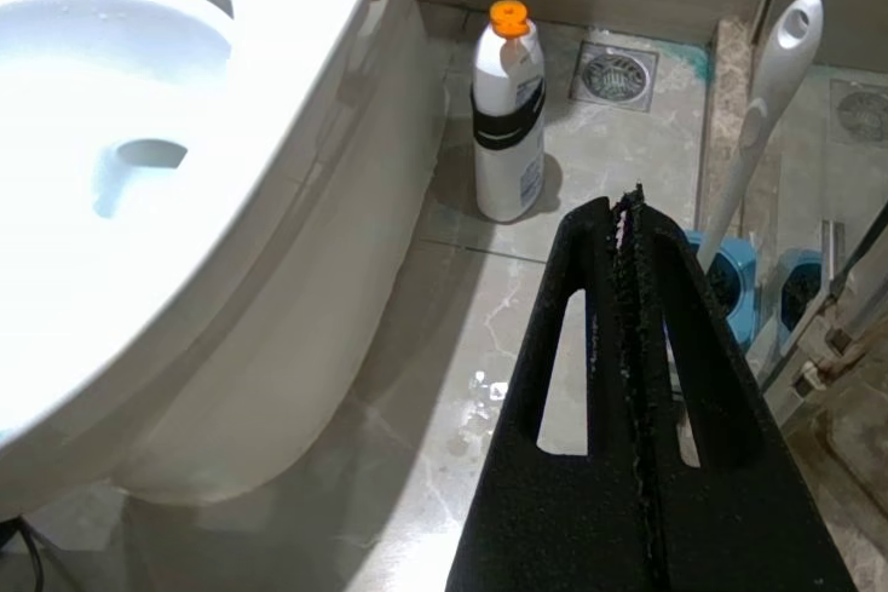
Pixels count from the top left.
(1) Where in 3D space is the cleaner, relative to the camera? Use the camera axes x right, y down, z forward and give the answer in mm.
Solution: (-24, -154, 661)
